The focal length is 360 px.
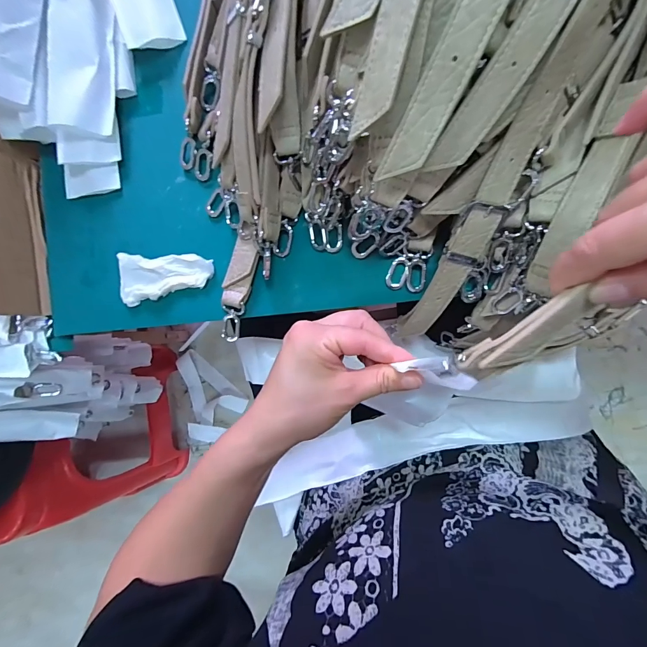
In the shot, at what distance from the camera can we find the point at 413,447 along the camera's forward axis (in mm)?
387

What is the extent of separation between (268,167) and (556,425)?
1.292ft

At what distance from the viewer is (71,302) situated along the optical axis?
379 millimetres

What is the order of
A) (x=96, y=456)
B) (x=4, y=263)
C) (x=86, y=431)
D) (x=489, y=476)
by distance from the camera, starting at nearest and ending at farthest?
(x=489, y=476) → (x=4, y=263) → (x=86, y=431) → (x=96, y=456)

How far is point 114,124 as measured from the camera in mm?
358

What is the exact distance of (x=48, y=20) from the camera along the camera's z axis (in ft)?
1.121

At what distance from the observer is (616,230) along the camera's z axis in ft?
0.466

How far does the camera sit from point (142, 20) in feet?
1.159

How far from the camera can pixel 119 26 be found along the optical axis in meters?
0.352

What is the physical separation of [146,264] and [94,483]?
72.2 centimetres

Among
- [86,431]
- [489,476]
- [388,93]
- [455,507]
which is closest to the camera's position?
[388,93]

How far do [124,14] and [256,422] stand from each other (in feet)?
1.340

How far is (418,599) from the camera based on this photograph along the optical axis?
0.189m

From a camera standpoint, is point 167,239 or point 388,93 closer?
point 388,93

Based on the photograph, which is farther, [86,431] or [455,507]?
[86,431]

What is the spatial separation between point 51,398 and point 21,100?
0.346 meters

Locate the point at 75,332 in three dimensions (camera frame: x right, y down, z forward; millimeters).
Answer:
(-261, 10, 381)

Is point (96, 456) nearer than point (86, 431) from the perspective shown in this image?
No

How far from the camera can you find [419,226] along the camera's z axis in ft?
0.956

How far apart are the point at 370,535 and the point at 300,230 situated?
25.6cm

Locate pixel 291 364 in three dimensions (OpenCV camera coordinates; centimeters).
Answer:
(-2.0, 2.6, 22.8)

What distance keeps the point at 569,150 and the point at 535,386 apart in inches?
9.26

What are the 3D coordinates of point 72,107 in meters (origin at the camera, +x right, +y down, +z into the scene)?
(-0.237, -0.204, 0.341)
